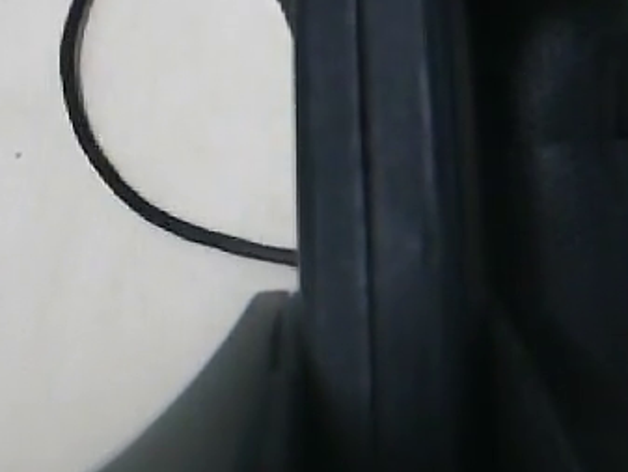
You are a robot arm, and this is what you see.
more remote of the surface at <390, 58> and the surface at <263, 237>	surface at <263, 237>
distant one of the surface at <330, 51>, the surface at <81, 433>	surface at <81, 433>
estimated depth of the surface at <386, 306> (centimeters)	9.8
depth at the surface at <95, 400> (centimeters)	40.8
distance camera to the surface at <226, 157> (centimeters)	40.2
